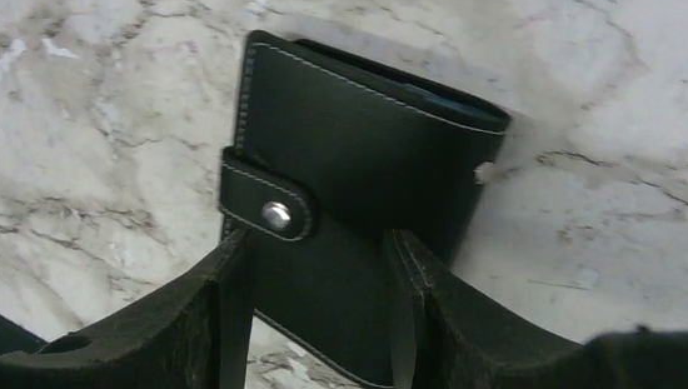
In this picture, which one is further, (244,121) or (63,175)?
(63,175)

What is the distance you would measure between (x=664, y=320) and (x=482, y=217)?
5.9 cm

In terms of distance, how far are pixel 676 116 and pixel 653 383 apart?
0.124 meters

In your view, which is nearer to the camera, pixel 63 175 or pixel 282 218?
pixel 282 218

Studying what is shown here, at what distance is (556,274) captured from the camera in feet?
0.540

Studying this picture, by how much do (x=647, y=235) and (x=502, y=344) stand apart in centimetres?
10.0

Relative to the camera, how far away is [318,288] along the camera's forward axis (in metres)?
0.179

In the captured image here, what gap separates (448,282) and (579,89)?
72mm

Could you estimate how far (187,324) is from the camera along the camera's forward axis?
8.4 cm

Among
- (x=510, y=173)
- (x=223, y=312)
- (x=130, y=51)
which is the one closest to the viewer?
(x=223, y=312)

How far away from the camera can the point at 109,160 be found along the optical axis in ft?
0.741

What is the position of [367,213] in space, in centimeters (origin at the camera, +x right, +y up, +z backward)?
(0.7, -0.5, -15.9)

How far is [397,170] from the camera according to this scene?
0.490 ft

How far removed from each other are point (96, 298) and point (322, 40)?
185 millimetres

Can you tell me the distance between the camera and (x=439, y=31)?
14.9cm

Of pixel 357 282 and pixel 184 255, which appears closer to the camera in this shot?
pixel 357 282

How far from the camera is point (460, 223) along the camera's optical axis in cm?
15.4

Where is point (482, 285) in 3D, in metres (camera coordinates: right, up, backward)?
(0.045, -0.029, -0.177)

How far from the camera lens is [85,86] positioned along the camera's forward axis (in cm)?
21.5

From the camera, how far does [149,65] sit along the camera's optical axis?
197 millimetres

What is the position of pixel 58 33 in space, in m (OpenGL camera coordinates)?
(-0.112, 0.063, -0.209)

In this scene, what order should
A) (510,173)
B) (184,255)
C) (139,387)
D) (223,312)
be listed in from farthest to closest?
(184,255) > (510,173) > (223,312) > (139,387)

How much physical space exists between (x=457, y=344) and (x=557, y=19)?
0.324ft
